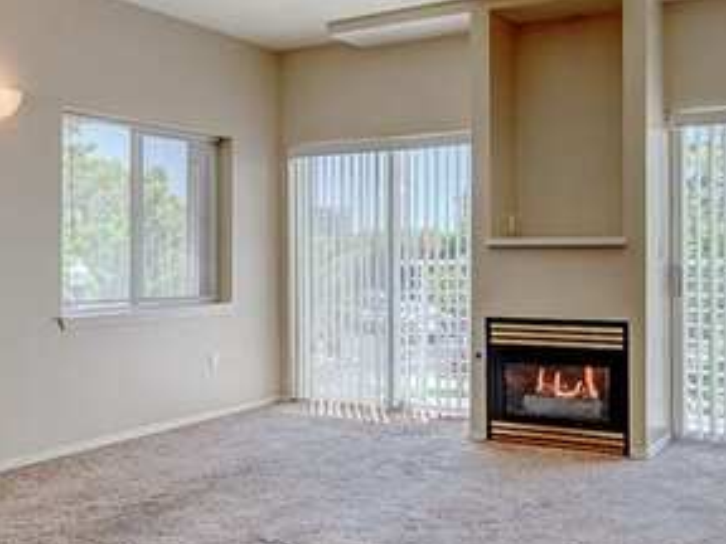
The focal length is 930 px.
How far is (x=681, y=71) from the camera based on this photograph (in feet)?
18.1

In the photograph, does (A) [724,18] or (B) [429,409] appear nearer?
(A) [724,18]

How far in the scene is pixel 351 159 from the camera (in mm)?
6845

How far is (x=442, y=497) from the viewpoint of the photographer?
427cm

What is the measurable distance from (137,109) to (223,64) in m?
0.97

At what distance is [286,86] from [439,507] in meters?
3.99

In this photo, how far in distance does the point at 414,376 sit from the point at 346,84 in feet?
7.12

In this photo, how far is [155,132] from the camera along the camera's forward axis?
20.0 feet

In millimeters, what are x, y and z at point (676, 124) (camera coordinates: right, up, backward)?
(1847, 862, -5549)

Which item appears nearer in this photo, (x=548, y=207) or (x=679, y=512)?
(x=679, y=512)

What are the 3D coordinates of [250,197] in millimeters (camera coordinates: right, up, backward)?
(-818, 536, -6814)

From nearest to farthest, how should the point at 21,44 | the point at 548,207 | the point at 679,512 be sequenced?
the point at 679,512, the point at 21,44, the point at 548,207

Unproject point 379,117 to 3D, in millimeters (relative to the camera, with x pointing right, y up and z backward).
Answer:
(116, 1096, -6693)

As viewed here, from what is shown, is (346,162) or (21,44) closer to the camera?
(21,44)

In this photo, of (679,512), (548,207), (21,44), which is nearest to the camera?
(679,512)

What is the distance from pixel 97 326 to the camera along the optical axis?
18.1ft

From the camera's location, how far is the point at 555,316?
17.9ft

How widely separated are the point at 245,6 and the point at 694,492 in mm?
3839

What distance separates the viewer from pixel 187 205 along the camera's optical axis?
6419 mm

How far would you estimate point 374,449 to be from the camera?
5.33 m

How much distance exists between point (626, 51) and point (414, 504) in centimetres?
283

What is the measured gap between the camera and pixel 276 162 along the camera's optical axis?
709 cm

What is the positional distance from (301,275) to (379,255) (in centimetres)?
69
